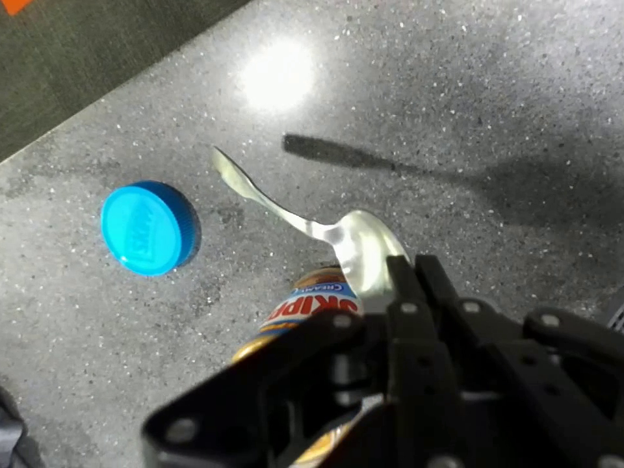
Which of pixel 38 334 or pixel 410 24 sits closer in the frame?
pixel 410 24

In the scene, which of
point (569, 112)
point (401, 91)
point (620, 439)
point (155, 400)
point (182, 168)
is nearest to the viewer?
point (620, 439)

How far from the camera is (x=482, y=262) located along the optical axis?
0.314 metres

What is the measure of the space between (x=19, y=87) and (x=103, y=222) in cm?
150.7

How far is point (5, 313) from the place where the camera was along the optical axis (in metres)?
0.499

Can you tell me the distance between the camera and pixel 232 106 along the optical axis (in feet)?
1.106

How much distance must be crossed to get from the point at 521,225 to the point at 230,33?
228mm

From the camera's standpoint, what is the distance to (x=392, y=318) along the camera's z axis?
0.399 ft

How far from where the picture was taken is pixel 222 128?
34.5 centimetres

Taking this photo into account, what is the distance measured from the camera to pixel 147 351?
1.471 feet

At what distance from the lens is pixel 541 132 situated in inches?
10.92

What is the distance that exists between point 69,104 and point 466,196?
5.114ft

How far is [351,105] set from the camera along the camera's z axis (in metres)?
0.309

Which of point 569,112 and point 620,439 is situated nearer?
point 620,439

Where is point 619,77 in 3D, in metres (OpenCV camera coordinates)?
(0.167, -0.085, 0.256)

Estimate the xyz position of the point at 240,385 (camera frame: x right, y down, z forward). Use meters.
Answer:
(-0.014, 0.031, 0.097)

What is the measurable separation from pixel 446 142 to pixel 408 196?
4.3 centimetres

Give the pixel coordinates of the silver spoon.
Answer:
(362,250)
